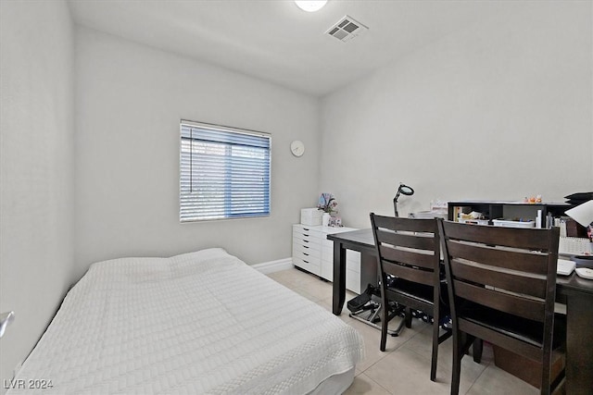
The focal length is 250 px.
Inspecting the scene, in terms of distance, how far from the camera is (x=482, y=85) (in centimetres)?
213

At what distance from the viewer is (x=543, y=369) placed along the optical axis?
1.09 m

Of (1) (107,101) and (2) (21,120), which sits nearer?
(2) (21,120)

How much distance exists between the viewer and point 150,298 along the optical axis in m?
1.76

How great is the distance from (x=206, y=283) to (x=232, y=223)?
1129mm

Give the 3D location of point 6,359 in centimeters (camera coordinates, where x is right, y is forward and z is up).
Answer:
(-115, 97, -64)

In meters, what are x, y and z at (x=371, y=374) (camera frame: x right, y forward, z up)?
(0.48, 1.58, -1.14)

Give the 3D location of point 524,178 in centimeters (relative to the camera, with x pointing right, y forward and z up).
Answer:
(177, 191, 14)

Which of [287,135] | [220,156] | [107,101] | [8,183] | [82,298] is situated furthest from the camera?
[287,135]

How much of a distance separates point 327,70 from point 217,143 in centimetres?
161

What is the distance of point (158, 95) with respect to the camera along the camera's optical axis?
2.58 meters

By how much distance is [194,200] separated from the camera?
2.81 metres

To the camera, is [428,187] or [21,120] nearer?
[21,120]

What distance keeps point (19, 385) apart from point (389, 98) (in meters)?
3.44

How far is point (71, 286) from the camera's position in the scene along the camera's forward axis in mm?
2152

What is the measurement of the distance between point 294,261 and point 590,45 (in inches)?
134

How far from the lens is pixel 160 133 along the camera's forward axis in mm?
2596

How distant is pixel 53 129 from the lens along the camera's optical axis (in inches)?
63.0

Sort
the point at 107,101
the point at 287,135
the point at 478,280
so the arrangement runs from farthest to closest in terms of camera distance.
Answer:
the point at 287,135 → the point at 107,101 → the point at 478,280

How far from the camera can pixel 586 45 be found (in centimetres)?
166

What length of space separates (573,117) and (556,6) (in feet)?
2.70

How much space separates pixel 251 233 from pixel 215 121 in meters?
1.46

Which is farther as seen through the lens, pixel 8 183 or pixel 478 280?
pixel 478 280
